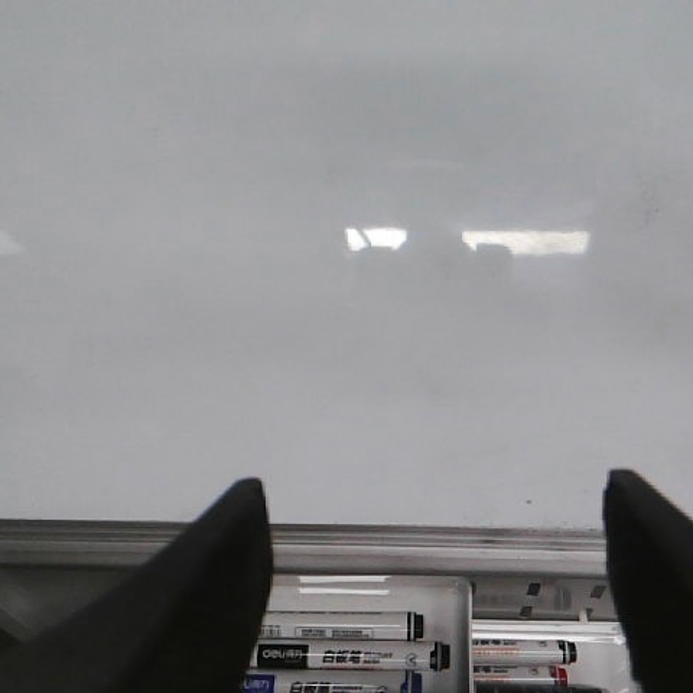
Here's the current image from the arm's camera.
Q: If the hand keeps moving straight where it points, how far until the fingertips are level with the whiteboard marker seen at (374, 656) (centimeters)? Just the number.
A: 21.5
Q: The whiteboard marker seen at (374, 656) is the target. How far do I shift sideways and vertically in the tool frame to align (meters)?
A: left: 0.035 and down: 0.243
